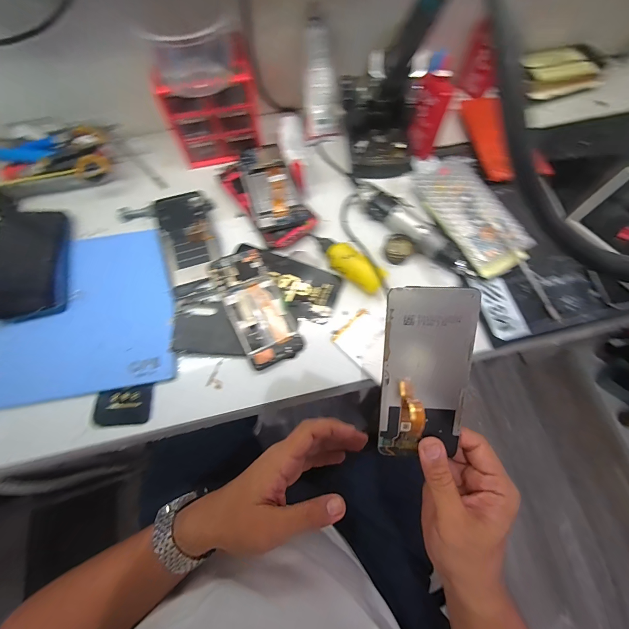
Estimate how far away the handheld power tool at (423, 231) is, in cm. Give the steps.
Edges: (360, 193), (473, 271)
Actual size across the line of sight ≈ 19.0 cm
Apparent size = √((473 − 360)² + (271 − 193)²) = 137 px
Focal length ≈ 300 px
Depth = focal length × actual size / apparent size = 300 × 19.0 / 137 = 41.6 cm
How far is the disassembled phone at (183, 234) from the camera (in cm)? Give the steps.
Edges: (178, 194), (200, 280)
Actual size across the line of sight ≈ 12.5 cm
Apparent size = √((200 − 178)² + (280 − 194)²) = 89 px
Depth = focal length × actual size / apparent size = 300 × 12.5 / 89 = 42.1 cm
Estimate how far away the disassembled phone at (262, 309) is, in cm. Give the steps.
Edges: (232, 253), (281, 360)
Actual size across the line of sight ≈ 15.2 cm
Apparent size = √((281 − 232)² + (360 − 253)²) = 118 px
Depth = focal length × actual size / apparent size = 300 × 15.2 / 118 = 38.6 cm
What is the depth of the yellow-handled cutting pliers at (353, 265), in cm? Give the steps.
Edges: (314, 237), (381, 287)
Actual size across the line of sight ≈ 11.2 cm
Apparent size = √((381 − 314)² + (287 − 237)²) = 84 px
Depth = focal length × actual size / apparent size = 300 × 11.2 / 84 = 40.0 cm
